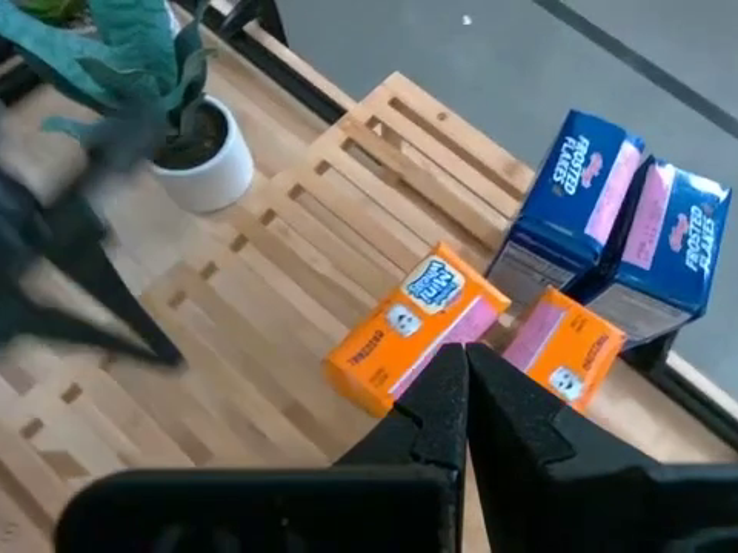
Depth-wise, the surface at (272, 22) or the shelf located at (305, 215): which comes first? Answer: the shelf located at (305, 215)
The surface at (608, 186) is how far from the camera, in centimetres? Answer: about 22 cm
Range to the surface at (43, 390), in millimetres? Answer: about 323 mm
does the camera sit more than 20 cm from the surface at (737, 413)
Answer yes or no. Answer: yes
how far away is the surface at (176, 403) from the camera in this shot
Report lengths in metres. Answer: about 0.32 m
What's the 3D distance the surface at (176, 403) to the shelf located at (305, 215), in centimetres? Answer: about 15 cm
